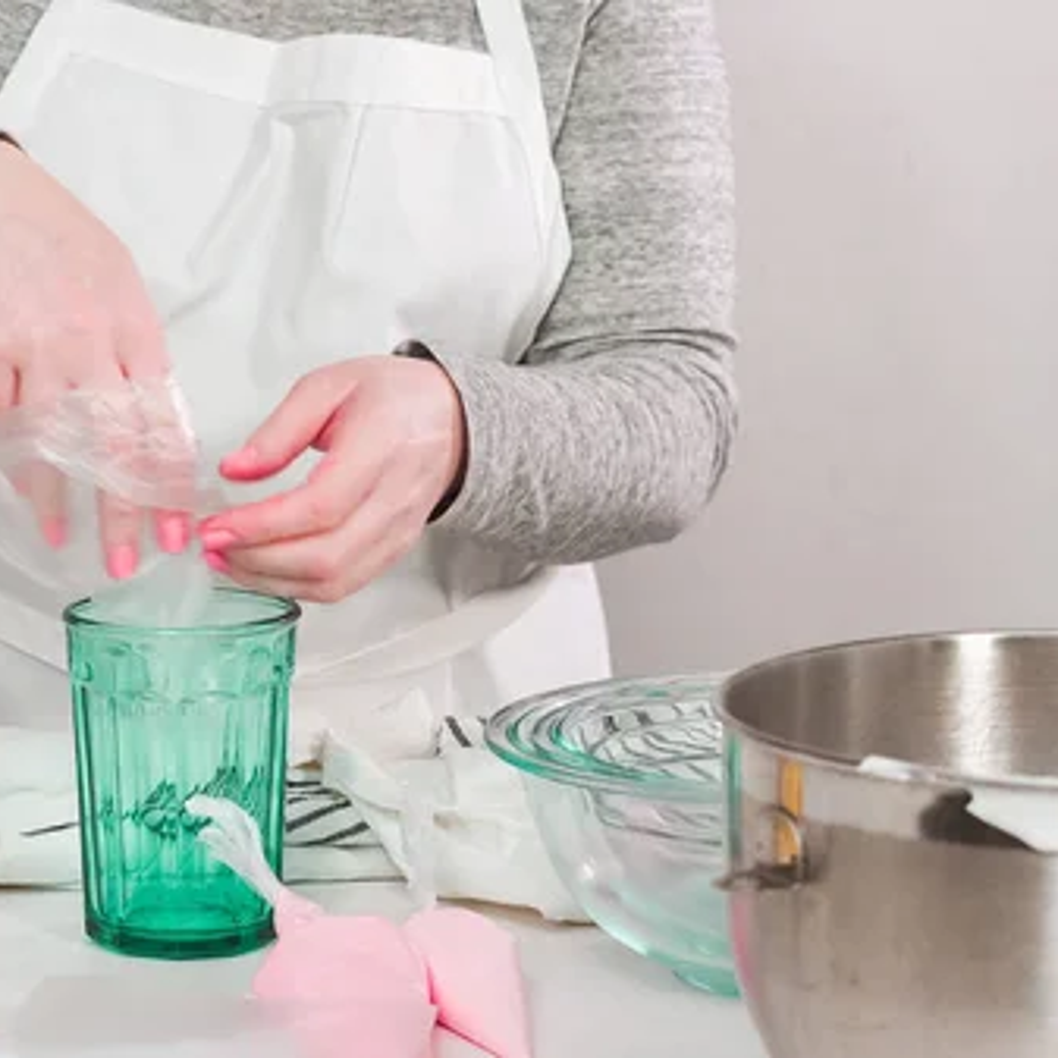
Query: Could a parallel gripper set to 0.13 feet close around the green glass tumbler?
Result: no
Query: Calculate the distance from the clear plastic bag seen at <102, 494> to the green glass tumbler seen at <177, 758>. Use feet.
Result: 0.4
Query: Need the green glass tumbler's length. Use feet.
Result: 0.5
Query: I'm wondering how far the white cloth towel seen at <36, 811> is from the clear glass bowl seen at <632, 811>. Use feet.
Result: 1.0
